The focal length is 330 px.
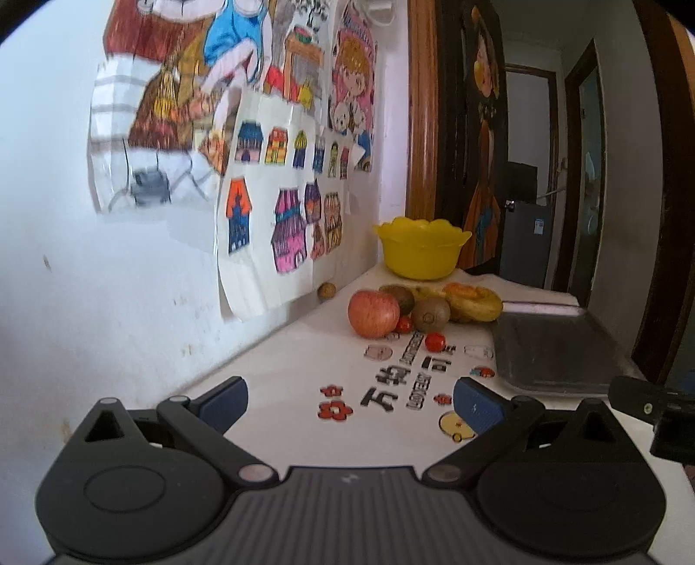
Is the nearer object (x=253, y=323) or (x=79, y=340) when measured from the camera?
(x=79, y=340)

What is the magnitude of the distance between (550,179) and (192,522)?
9.293ft

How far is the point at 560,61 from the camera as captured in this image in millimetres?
1712

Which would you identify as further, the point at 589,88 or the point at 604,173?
the point at 589,88

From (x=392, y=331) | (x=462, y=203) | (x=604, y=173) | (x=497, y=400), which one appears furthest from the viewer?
(x=604, y=173)

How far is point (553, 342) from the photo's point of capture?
41.0cm

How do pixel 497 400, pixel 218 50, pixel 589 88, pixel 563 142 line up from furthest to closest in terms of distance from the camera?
pixel 563 142, pixel 589 88, pixel 218 50, pixel 497 400

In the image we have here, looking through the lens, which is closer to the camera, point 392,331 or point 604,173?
point 392,331

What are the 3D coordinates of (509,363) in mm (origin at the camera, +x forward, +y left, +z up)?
(359, -195, -77)

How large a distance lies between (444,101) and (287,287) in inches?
30.15

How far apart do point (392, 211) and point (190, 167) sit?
2.094 ft

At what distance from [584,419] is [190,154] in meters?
0.321

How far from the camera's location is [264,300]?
38.5 cm

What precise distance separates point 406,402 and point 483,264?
1.313 m

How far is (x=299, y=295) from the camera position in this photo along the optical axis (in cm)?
45.6

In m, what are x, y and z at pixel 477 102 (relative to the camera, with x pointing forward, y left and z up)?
(1.032, -0.501, 0.788)

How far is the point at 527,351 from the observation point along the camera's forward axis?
391 millimetres

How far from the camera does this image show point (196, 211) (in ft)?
0.880

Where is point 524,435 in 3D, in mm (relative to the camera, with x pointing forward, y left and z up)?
(70, -45, -35)

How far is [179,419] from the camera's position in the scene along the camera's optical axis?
7.6 cm

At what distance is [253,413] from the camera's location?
267 mm

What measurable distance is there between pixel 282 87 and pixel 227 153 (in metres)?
0.141

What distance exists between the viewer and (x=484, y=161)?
1.166m
